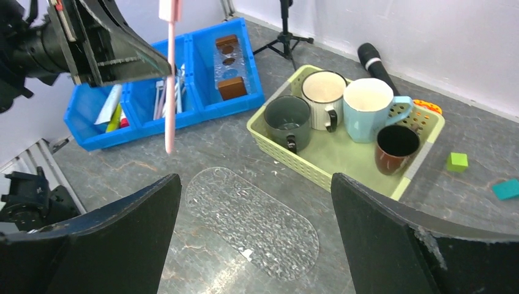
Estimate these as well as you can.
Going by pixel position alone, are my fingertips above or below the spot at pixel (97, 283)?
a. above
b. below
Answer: a.
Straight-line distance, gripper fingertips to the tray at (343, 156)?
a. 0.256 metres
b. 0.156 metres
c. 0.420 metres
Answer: c.
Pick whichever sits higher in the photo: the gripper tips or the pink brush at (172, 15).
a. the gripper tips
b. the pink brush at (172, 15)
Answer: b.
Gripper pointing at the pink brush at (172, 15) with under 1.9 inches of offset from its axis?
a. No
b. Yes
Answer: a.
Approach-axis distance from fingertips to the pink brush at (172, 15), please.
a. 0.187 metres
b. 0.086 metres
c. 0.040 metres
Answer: a.
